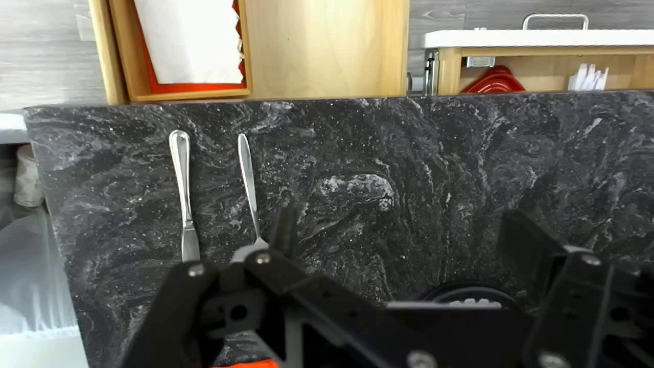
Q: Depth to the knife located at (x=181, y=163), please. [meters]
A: About 0.416 m
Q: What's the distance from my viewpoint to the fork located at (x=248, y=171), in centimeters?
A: About 43.3 cm
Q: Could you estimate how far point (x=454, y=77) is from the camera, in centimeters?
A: About 52.0 cm
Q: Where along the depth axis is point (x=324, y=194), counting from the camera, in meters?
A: About 0.458 m
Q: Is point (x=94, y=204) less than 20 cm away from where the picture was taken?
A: No
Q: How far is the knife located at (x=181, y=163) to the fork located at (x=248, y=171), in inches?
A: About 2.9 in
